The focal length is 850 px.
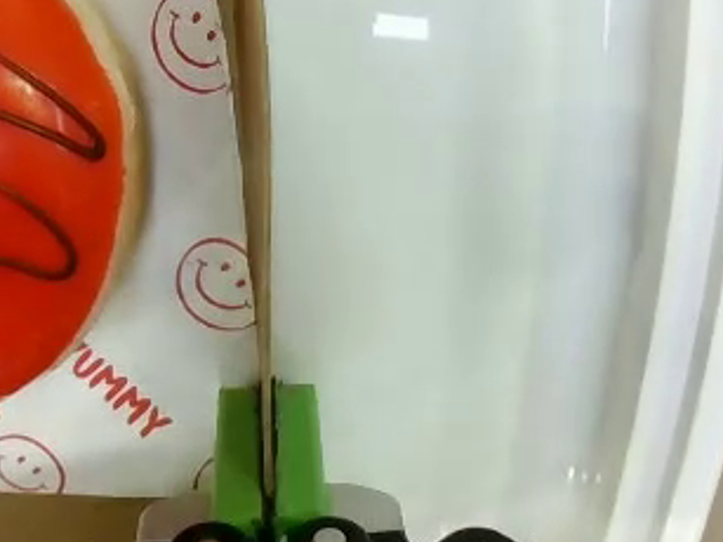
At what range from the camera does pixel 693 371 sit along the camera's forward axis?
14.4 centimetres

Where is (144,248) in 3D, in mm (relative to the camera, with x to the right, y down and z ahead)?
(-35, -3, 136)

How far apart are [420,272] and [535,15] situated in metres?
0.05

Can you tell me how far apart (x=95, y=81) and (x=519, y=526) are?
0.12m

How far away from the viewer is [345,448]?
16.6cm

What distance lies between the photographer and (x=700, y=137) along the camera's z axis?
13.1 cm

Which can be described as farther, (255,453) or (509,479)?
(509,479)

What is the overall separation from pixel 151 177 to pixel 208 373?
3.5 cm

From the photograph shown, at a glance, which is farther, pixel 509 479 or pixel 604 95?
pixel 509 479

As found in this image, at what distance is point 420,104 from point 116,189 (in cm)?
5.5

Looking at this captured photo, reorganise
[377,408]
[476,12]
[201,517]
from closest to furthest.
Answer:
[201,517], [476,12], [377,408]

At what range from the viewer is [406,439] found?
16.6 centimetres

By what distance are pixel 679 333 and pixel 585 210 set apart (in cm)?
2.8

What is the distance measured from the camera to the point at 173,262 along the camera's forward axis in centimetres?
13.7

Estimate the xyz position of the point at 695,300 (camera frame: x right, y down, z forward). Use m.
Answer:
(0.058, 0.006, 0.140)

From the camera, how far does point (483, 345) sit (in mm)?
160

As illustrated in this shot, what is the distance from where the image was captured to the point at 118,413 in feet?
0.47

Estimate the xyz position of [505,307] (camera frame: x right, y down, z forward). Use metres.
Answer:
(0.027, 0.007, 0.158)

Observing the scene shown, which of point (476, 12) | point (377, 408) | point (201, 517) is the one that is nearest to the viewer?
point (201, 517)

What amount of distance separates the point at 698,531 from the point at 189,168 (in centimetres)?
11.8

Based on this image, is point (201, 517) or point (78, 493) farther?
point (78, 493)

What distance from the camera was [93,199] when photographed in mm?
119

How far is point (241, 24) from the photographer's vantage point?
121 mm
